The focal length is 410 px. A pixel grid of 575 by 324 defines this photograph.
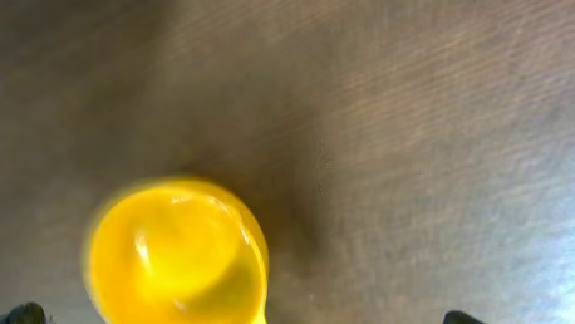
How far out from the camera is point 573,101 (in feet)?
0.45

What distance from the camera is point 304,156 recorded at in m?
0.16

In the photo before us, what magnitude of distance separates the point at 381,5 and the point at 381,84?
0.089 feet

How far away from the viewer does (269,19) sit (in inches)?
6.14

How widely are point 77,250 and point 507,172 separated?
0.18 metres

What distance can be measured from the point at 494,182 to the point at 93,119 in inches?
6.33

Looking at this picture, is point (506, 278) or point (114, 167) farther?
point (114, 167)

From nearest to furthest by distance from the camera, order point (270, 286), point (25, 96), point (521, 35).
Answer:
1. point (521, 35)
2. point (270, 286)
3. point (25, 96)

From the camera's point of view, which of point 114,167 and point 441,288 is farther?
point 114,167

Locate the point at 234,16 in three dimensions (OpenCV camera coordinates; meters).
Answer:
(-0.021, -0.056, 0.159)

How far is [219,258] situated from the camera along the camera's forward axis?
161mm

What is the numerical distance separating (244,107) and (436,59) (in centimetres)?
7.0

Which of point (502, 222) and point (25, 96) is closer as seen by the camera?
point (502, 222)

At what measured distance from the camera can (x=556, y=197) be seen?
13.9cm

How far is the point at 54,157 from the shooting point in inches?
7.14

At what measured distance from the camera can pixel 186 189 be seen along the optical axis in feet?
0.51

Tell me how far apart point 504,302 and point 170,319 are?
12.2 centimetres

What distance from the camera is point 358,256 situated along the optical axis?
153 mm

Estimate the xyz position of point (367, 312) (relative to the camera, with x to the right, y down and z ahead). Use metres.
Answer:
(0.030, 0.056, 0.154)

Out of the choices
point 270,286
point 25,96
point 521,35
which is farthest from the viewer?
point 25,96

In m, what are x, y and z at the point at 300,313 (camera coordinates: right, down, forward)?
(0.005, 0.060, 0.159)

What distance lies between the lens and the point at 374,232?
15.2cm

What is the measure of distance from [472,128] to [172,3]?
0.12m
